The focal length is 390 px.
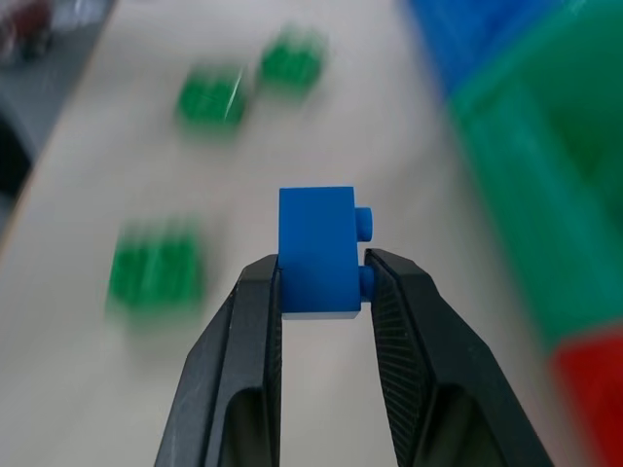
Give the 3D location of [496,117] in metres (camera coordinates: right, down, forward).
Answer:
(0.082, -0.050, 0.166)

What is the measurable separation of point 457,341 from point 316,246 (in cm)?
4.3

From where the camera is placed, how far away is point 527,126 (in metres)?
0.155

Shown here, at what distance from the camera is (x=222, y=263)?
0.173 meters

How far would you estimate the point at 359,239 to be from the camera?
0.340 feet

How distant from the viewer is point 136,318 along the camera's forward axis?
0.159 m

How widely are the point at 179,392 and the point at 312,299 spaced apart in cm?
4.0

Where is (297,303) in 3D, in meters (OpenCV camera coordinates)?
(-0.002, 0.017, 0.093)

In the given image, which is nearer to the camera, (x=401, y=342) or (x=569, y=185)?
(x=401, y=342)

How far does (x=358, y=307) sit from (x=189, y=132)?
0.554ft

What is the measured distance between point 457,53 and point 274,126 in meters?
0.103

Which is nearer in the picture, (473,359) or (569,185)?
(473,359)

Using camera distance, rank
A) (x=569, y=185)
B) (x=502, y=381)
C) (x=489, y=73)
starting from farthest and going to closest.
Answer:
(x=489, y=73) > (x=569, y=185) > (x=502, y=381)

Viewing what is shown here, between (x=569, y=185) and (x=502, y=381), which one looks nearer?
(x=502, y=381)

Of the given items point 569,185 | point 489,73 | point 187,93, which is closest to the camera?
point 569,185

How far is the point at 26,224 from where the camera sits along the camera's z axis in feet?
0.607

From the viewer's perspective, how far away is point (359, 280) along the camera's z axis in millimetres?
95

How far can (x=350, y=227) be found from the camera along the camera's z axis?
99mm

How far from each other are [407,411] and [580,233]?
0.099 meters

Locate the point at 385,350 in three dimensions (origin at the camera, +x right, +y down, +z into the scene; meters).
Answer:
(0.017, 0.025, 0.082)

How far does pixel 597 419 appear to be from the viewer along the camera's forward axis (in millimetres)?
119

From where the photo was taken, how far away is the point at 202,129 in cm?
22.1

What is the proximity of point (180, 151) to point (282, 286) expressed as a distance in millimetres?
146
